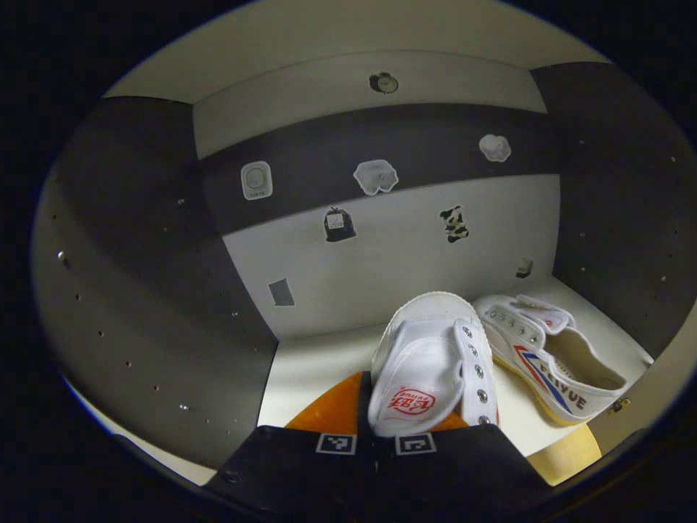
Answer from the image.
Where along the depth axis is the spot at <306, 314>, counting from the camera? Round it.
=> 33 cm
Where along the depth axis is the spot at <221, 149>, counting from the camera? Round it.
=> 22 cm
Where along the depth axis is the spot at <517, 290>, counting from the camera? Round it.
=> 31 cm
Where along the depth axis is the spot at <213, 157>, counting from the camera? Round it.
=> 23 cm
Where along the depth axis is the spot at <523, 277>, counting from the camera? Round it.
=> 31 cm
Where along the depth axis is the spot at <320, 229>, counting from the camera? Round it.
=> 28 cm
